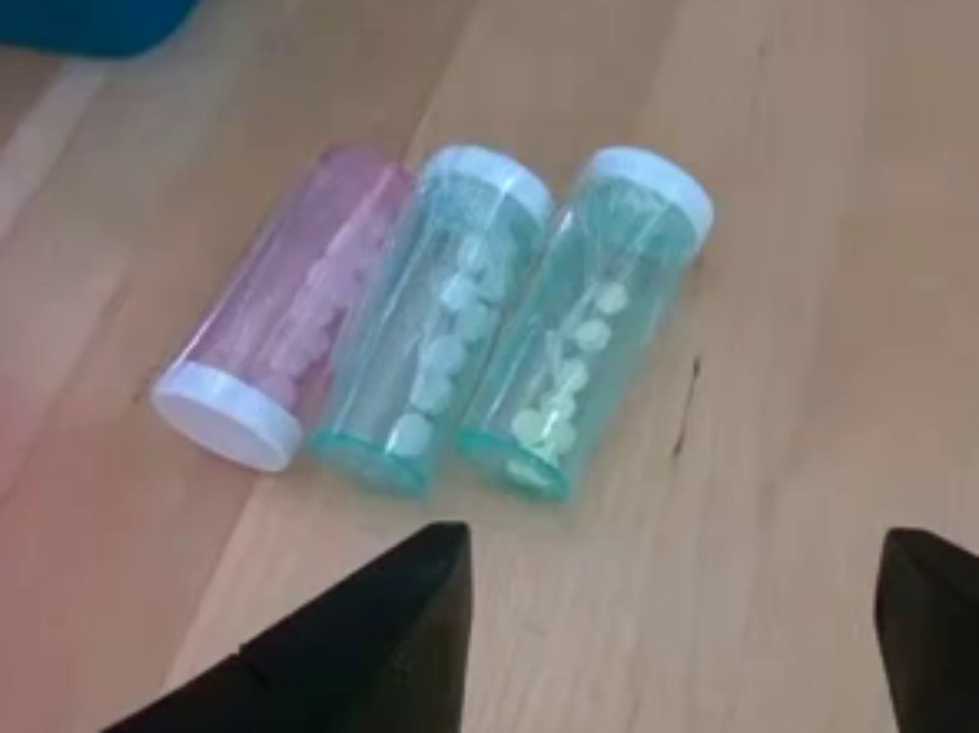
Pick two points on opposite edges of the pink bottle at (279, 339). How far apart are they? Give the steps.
Physical span ≈ 6.6 cm
Opposite edges: (204, 447), (400, 168)
Span in the image = √((400 - 204)² + (447 - 168)²) = 341 px
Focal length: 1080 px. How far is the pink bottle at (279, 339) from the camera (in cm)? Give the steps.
Depth = focal length × physical span / span in the image = 1080 × 6.6 / 341 = 20.9 cm
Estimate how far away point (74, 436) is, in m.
0.214
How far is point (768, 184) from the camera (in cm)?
22.7
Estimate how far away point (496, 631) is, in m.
0.188
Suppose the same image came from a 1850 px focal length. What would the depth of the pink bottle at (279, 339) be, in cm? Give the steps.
Depth = focal length × physical span / span in the image = 1850 × 6.6 / 341 = 35.8 cm
